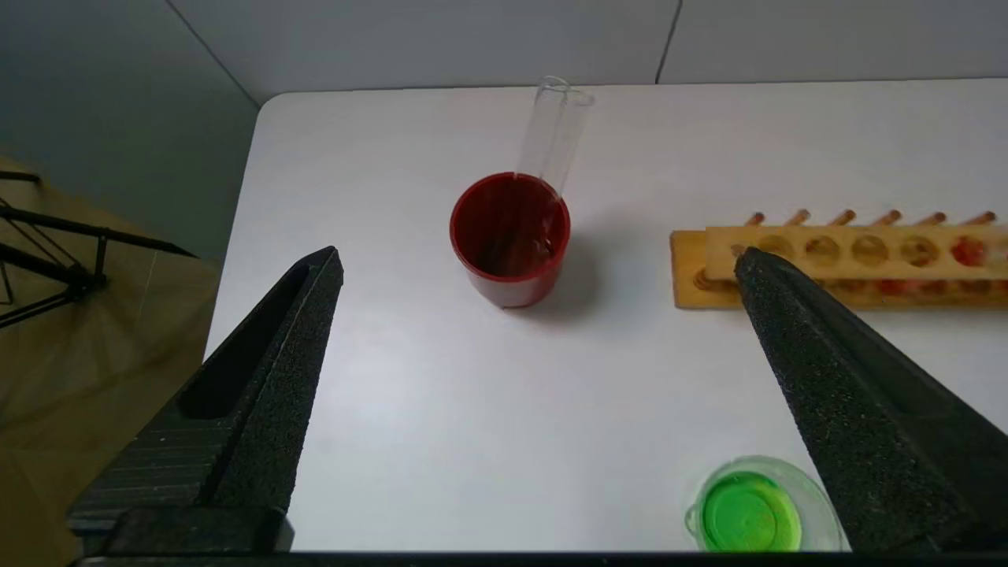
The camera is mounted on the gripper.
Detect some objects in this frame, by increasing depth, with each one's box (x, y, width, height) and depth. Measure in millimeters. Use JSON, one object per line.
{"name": "wooden test tube rack", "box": [670, 209, 338, 100], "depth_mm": 324}
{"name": "glass beaker", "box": [685, 456, 158, 96], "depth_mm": 359}
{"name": "red cup", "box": [450, 172, 120, 136], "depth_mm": 418}
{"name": "black metal stand", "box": [0, 171, 195, 157], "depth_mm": 1290}

